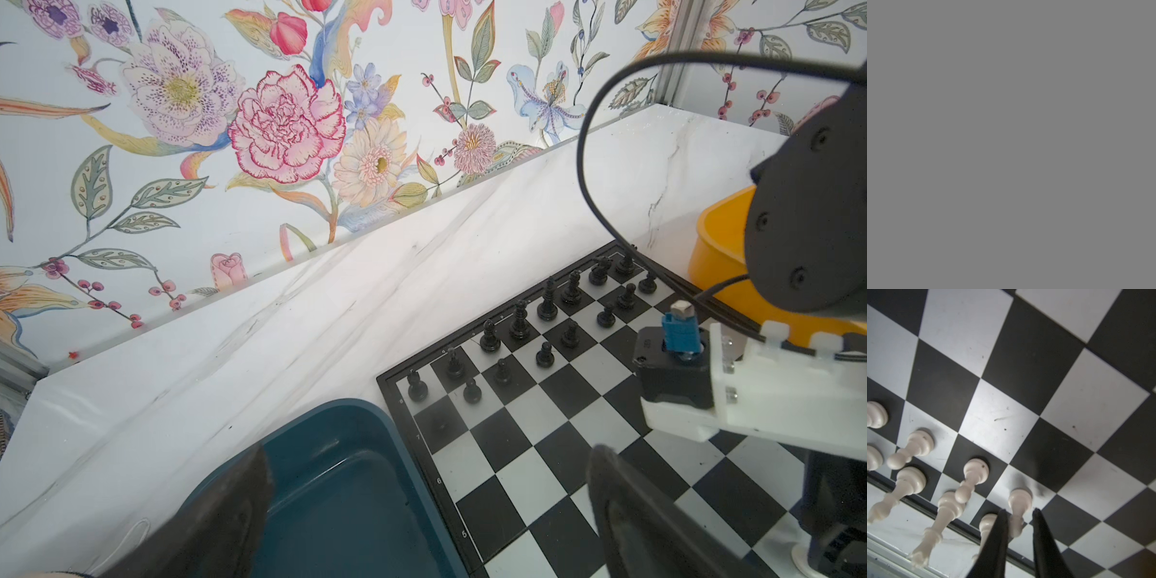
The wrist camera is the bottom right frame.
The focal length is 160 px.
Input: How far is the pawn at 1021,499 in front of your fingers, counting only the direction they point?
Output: 1.0 cm
